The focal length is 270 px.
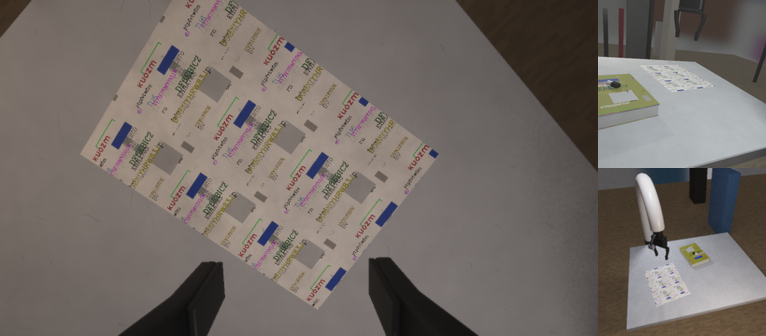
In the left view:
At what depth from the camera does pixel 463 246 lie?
0.942ft

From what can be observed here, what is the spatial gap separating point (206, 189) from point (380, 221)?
184 mm

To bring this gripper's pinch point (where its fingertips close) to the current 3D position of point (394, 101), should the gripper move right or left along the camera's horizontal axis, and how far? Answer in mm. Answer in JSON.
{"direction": "right", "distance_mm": 96}

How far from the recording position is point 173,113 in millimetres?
268

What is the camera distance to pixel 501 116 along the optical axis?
268 mm

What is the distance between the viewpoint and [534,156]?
27.4cm

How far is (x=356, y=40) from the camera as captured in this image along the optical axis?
10.18 inches

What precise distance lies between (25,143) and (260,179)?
240 mm

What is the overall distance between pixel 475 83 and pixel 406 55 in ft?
0.241

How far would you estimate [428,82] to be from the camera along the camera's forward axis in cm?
26.4

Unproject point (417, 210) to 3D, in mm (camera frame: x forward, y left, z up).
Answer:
(282, -123, -44)

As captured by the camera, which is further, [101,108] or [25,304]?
[25,304]

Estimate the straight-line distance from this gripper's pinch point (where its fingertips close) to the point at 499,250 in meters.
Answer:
0.276

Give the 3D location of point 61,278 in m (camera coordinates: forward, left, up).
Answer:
(0.293, 0.257, -0.120)

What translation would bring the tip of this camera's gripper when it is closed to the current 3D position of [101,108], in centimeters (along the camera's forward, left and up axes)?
(15.0, 19.4, 10.7)

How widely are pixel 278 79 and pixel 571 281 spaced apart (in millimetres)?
378

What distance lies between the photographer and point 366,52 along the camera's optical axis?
0.853ft

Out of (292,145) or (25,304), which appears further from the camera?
(25,304)

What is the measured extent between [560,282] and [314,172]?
0.293 m

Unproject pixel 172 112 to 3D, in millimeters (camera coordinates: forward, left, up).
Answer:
(268, 125, 55)

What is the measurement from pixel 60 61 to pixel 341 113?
27.8 cm

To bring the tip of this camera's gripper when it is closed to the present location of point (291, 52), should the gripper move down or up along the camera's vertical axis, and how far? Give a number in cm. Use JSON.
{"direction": "up", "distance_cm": 16.0}

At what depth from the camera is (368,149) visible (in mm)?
273

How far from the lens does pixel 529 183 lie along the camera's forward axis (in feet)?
0.910
